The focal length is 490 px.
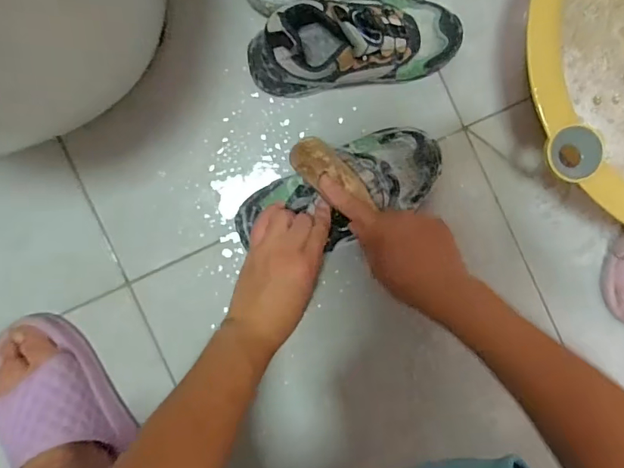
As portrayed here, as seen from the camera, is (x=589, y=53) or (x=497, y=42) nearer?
(x=589, y=53)

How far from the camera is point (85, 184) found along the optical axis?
20.54 inches

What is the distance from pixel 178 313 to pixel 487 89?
0.414 m

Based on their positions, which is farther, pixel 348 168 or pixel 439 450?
pixel 439 450

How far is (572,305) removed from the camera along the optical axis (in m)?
0.541

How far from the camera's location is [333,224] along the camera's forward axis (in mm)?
478

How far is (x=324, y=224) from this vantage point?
1.521ft

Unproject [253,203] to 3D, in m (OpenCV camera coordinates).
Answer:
(-0.058, -0.033, 0.498)

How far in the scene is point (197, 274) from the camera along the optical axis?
539 mm

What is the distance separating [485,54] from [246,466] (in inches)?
20.40

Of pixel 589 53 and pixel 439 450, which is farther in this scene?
pixel 439 450

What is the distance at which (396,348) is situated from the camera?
547mm

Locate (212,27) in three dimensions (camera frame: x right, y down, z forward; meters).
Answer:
(-0.105, -0.220, 0.504)

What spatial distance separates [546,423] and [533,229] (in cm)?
25.4

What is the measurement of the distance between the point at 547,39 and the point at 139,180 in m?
0.422

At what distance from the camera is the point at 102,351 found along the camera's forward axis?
53.6 cm

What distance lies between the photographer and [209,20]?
1.648 ft

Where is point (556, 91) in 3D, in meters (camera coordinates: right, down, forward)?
(0.211, -0.123, 0.395)

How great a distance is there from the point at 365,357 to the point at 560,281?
0.235 metres

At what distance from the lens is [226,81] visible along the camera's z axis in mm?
517

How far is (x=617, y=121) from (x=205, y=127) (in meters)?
0.431
